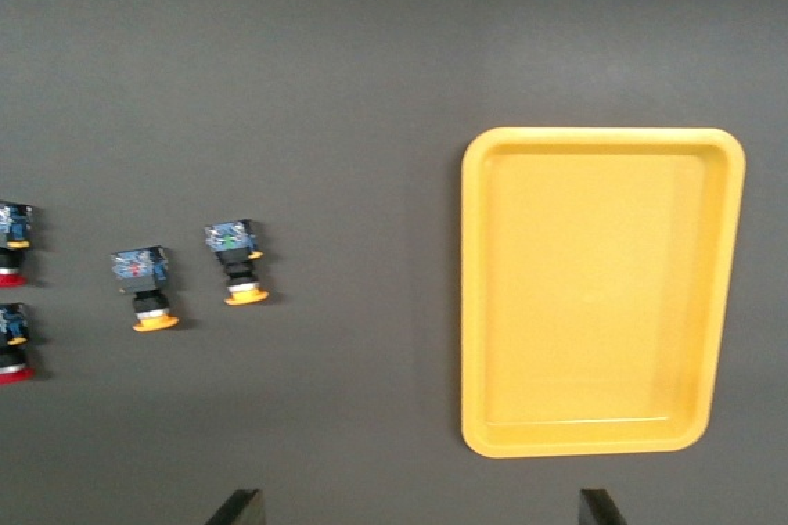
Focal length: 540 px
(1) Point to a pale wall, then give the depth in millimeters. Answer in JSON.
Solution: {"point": null, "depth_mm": null}
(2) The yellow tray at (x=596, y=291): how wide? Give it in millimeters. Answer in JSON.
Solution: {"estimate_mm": 266}
